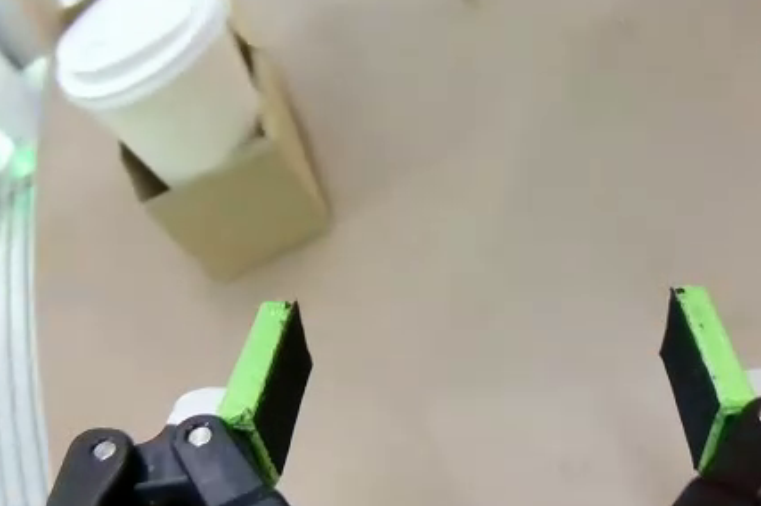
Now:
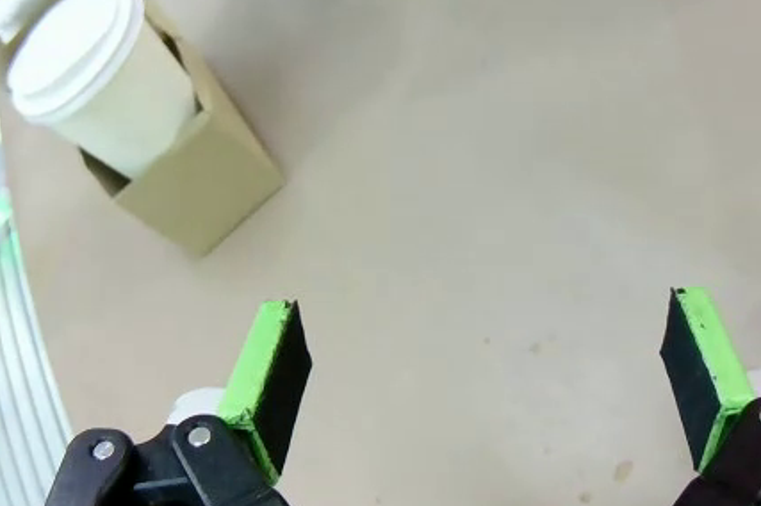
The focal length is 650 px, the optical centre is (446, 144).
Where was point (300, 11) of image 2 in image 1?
[389, 46]
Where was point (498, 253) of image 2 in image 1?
[548, 368]
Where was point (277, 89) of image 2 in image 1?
[346, 125]
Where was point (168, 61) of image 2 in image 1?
[239, 73]
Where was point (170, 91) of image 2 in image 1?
[233, 106]
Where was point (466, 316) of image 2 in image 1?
[498, 427]
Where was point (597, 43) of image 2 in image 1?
[701, 162]
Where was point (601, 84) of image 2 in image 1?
[696, 208]
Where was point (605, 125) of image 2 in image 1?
[692, 254]
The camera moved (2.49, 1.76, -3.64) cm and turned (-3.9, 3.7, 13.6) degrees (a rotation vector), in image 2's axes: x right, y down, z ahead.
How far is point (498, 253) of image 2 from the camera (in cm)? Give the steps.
Match in image 1: (548, 368)
Lens distortion: too large to triangulate
Estimated depth ≈ 36.0 cm
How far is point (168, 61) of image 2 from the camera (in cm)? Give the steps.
Match in image 1: (239, 73)
Lens distortion: too large to triangulate
Estimated depth ≈ 34.5 cm
